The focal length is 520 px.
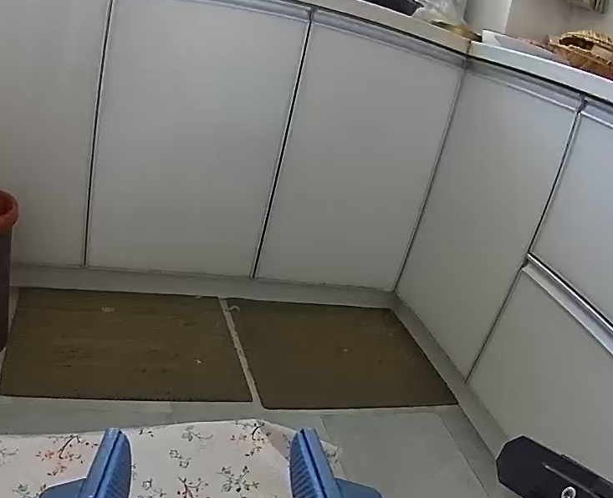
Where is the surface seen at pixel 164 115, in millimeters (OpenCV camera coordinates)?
(-284, -283, 1018)

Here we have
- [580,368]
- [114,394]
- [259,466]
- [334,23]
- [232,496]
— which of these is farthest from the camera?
[334,23]

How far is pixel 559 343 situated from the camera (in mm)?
863

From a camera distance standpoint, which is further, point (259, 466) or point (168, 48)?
point (168, 48)

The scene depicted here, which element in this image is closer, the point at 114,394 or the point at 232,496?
the point at 232,496

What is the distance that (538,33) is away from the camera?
1439 mm

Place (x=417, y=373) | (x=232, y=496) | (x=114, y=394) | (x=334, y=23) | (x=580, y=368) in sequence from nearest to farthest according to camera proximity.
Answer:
1. (x=232, y=496)
2. (x=580, y=368)
3. (x=114, y=394)
4. (x=334, y=23)
5. (x=417, y=373)

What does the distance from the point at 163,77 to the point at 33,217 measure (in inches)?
16.52

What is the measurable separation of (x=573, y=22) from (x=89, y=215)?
1594 millimetres

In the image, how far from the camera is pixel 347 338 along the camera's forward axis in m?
1.294

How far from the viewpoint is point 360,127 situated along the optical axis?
1169 mm

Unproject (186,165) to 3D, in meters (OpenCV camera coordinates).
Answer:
(-0.252, -0.183, 1.084)

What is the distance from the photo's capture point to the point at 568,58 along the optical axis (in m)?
1.205

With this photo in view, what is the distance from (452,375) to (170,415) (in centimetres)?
68.8

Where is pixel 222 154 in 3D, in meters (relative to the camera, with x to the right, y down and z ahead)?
(-0.176, -0.208, 1.097)

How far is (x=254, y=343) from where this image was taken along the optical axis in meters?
1.173

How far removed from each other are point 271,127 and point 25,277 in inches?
26.40

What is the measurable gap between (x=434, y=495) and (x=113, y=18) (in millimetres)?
1107

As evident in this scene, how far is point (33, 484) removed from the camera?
15.30 inches

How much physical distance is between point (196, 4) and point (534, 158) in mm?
731

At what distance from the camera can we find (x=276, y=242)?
4.087 ft

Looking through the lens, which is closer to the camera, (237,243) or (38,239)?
(38,239)

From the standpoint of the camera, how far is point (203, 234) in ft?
3.854
